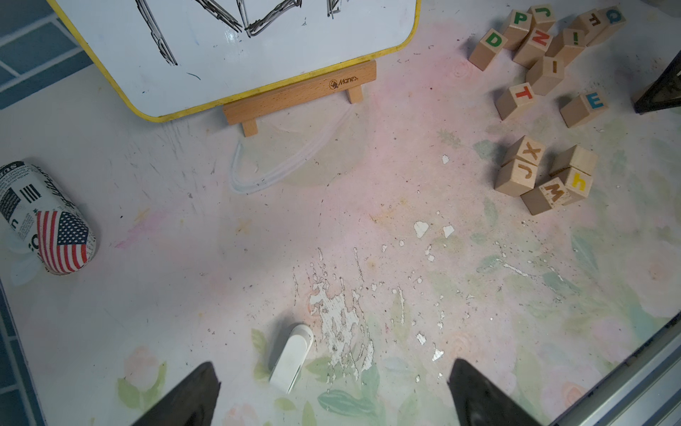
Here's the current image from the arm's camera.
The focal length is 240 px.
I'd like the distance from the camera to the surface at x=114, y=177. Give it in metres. 0.321
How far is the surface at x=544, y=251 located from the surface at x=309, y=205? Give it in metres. 0.304
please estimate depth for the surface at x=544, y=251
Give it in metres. 0.301
